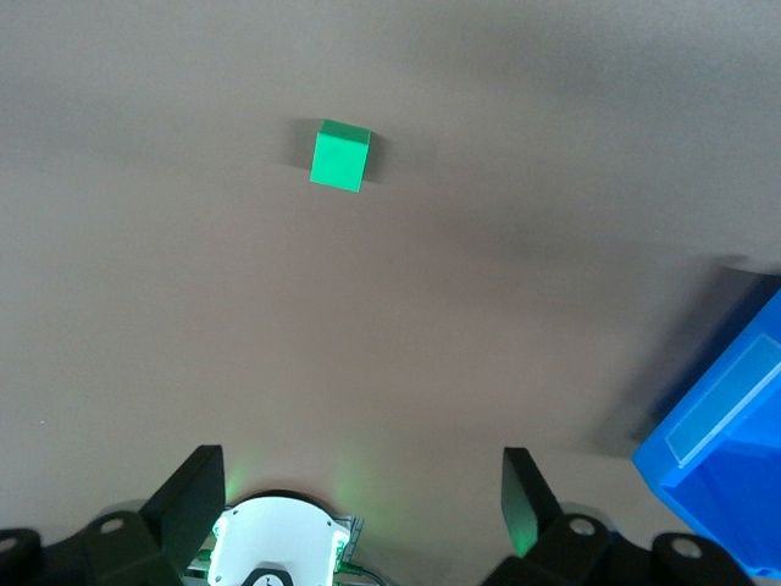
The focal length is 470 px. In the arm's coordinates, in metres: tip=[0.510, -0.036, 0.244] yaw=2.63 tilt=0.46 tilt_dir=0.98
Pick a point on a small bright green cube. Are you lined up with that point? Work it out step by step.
Small bright green cube: at (343, 143)
Where the gripper would land: (391, 212)
Error right in the image ~ -0.029 m
Error up in the image ~ 0.063 m
Image right, in the arm's axes = (cos(yaw), sin(yaw)) = (cos(2.63), sin(2.63)) = (-0.872, 0.490)
Image up, in the arm's axes = (-sin(yaw), cos(yaw)) = (-0.490, -0.872)
Move = error right * image right + error up * image up = -0.029 * (-0.872, 0.490) + 0.063 * (-0.490, -0.872) = (-0.006, -0.069) m
Goal = tip + move = (0.510, -0.036) + (-0.006, -0.069) = (0.504, -0.105) m
Length of the move = sqrt((-0.006)**2 + (-0.069)**2) = 0.069 m
Lined up (within 0.02 m)? 0.069 >= 0.02, so no
